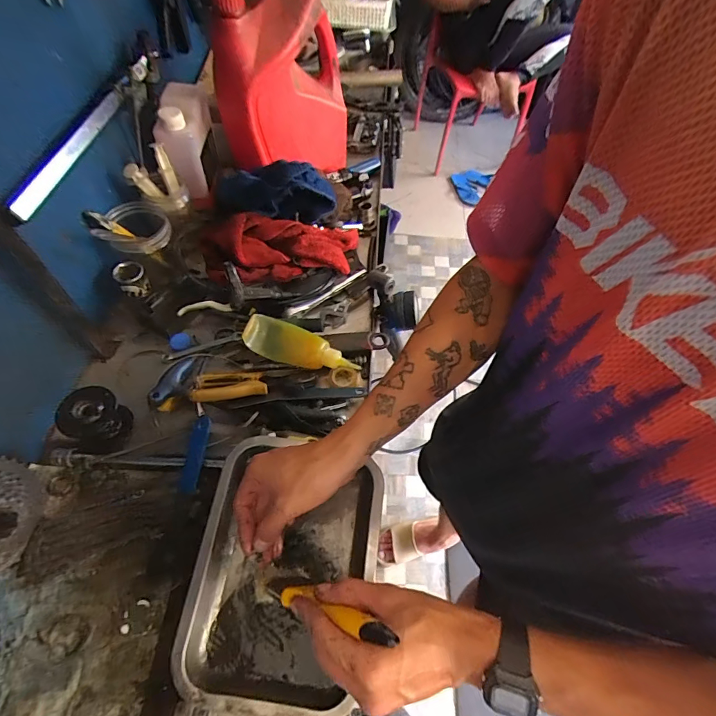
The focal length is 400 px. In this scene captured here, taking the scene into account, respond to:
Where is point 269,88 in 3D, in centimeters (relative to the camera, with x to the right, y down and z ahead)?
(-13.7, -41.8, 61.9)

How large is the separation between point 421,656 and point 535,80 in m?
2.457

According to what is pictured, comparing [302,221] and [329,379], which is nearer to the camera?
[329,379]

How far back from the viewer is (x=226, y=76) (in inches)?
24.71

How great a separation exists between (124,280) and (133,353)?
0.111m

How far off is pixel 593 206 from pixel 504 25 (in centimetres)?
203.3

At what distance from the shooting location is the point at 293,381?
56.7cm

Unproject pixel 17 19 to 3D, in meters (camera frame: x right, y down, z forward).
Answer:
(-0.365, -0.363, 0.427)

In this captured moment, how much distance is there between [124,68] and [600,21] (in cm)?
59.4

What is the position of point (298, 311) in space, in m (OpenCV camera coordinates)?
(-0.094, -0.075, 0.635)

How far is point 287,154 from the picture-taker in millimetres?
734

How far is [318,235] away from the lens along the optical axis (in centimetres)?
66.0

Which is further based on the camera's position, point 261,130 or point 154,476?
point 261,130

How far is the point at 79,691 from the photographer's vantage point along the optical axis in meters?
0.397

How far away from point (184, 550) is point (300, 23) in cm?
73.5

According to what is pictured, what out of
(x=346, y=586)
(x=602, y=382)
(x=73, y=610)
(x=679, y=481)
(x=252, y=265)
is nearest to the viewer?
(x=679, y=481)

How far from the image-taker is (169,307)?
0.598m

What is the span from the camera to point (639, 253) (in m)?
0.231

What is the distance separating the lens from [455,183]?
7.530 feet

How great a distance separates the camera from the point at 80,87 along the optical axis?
512mm

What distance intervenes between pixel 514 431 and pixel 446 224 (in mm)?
1945

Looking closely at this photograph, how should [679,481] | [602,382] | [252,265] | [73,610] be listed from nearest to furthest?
[679,481] < [602,382] < [73,610] < [252,265]

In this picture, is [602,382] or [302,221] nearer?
[602,382]
